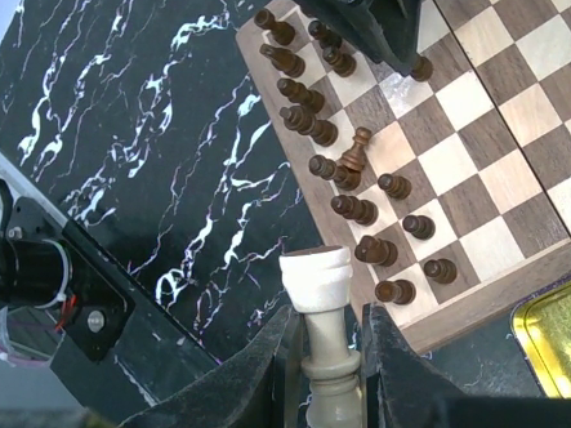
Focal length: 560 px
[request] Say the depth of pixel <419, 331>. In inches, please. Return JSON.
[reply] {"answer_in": 13.5}
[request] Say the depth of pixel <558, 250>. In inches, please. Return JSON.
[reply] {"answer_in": 11.9}
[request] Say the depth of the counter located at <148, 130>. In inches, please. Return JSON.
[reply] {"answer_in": 21.1}
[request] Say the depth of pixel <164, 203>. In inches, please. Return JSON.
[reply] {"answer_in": 20.1}
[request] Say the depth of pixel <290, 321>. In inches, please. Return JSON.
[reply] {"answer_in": 5.1}
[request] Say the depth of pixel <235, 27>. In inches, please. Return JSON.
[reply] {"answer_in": 19.5}
